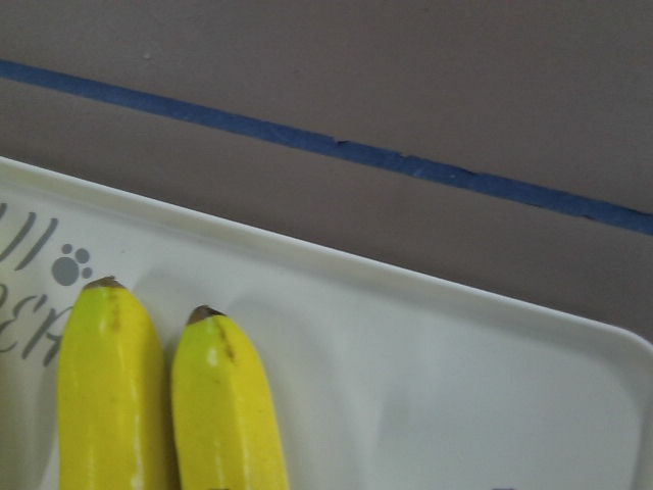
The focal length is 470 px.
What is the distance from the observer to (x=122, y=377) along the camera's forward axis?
180 mm

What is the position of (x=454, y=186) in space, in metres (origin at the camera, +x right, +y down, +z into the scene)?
(0.059, -0.028, 0.218)

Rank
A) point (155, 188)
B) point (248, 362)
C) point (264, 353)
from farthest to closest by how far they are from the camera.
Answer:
point (155, 188)
point (264, 353)
point (248, 362)

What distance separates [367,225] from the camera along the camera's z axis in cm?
21.7

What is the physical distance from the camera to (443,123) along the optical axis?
0.738 ft

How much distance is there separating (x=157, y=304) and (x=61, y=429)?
0.201 feet

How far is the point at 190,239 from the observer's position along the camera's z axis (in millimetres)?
220

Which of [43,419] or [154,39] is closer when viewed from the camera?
[43,419]

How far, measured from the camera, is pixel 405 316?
0.674 feet

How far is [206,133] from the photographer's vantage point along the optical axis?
0.23m

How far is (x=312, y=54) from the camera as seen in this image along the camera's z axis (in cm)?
23.8

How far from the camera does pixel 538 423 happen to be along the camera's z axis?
192 mm

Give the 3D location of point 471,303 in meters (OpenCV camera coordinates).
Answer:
(0.061, 0.024, 0.201)

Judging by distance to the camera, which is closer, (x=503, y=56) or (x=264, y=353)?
(x=264, y=353)

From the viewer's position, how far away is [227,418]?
0.17 m

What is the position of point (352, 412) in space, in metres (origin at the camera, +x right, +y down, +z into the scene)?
(0.011, 0.069, 0.200)

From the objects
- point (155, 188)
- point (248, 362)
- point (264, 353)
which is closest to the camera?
point (248, 362)

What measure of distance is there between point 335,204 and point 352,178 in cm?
1.5

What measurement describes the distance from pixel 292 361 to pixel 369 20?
171 millimetres

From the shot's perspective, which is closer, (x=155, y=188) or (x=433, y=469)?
(x=433, y=469)

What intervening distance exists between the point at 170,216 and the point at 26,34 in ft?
0.46

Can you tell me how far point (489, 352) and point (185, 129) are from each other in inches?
6.91

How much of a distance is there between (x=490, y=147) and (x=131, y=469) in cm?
20.0
